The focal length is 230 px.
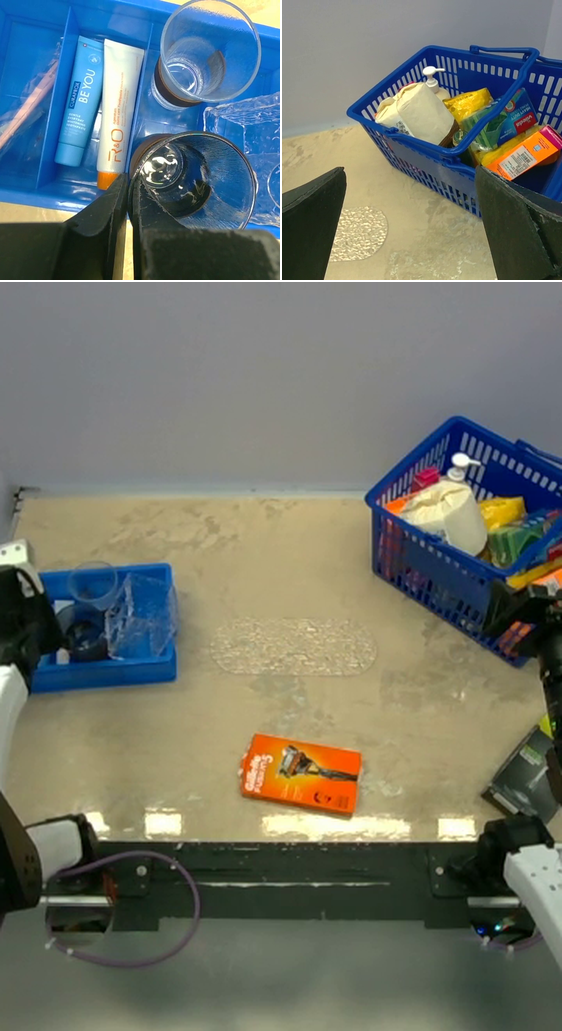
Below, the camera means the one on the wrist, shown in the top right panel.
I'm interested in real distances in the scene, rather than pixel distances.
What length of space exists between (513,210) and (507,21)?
60.2cm

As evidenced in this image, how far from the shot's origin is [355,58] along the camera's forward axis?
2.042 feet

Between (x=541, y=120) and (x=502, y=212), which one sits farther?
(x=541, y=120)

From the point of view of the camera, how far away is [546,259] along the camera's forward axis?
0.234 feet

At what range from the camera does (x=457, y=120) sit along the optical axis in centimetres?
48.2

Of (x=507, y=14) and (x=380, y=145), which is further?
(x=507, y=14)

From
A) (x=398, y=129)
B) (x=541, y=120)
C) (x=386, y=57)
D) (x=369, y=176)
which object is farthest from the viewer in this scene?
(x=386, y=57)

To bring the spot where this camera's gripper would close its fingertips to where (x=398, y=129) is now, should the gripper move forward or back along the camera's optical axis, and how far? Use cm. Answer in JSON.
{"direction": "forward", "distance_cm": 24.1}

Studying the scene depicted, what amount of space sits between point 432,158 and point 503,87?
0.262 metres

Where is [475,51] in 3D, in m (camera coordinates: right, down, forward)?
(0.114, -0.189, 0.498)

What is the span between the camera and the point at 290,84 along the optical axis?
26.31 inches

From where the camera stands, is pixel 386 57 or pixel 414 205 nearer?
pixel 414 205

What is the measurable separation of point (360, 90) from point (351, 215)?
371mm

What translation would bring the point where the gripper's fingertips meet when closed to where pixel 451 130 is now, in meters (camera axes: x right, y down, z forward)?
(0.061, -0.036, 0.269)

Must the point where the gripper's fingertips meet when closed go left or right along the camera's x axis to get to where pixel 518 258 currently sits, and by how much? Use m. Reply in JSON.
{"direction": "right", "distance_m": 0.046}

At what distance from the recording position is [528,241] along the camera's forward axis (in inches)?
3.21

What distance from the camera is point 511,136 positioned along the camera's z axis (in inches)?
17.20

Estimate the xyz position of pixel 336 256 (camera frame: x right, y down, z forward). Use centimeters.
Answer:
(-17.7, 24.1, 46.0)

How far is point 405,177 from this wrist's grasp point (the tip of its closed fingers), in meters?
0.420

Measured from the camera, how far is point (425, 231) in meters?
0.462

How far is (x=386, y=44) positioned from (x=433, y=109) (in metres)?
0.303

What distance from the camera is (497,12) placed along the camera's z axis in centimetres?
55.9

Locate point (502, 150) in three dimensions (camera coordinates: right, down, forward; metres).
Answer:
(0.148, 0.019, 0.426)

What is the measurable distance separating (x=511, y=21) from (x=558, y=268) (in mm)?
629

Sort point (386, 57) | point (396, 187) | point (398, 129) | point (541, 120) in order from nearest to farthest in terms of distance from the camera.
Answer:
point (398, 129), point (541, 120), point (396, 187), point (386, 57)

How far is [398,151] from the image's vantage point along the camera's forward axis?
0.454 m

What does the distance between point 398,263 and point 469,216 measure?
0.549 ft
